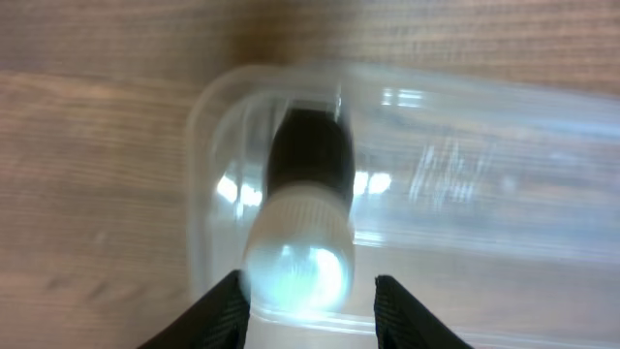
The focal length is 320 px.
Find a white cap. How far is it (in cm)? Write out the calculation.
Position in the image: (297, 256)
Edge pixels: (299, 185), (299, 311)
Size in pixels = 311 - 185 = 126 px
True size ≈ 3.3 cm
Distance from the camera = focal length · true size / size in pixels = 320 · 3.3 / 126 = 8.4 cm
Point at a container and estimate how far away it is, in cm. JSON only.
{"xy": [485, 208], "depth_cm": 20.6}
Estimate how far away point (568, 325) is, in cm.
25.8
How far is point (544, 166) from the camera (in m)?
0.191
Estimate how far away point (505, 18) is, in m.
0.154
